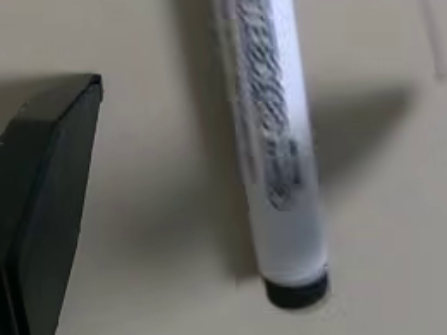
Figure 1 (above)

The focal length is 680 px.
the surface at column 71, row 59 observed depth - 5.2 inches
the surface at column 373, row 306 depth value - 6.3 inches
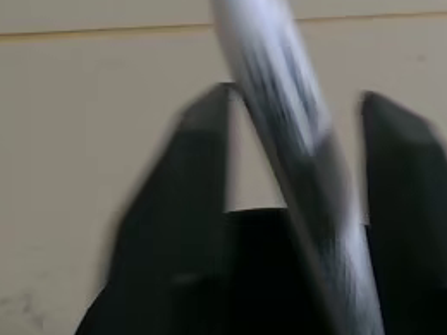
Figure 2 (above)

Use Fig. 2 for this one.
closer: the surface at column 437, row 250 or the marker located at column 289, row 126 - the surface at column 437, row 250
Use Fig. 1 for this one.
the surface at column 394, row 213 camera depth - 6.0 inches
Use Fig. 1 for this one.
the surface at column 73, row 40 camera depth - 5.1 inches
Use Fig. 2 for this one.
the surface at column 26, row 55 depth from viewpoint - 13.9 inches
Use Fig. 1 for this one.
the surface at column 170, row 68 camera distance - 5.3 inches
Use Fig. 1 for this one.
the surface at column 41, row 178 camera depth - 3.6 inches
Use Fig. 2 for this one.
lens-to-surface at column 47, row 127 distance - 12.4 inches
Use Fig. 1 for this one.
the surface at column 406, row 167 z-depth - 5.8 inches
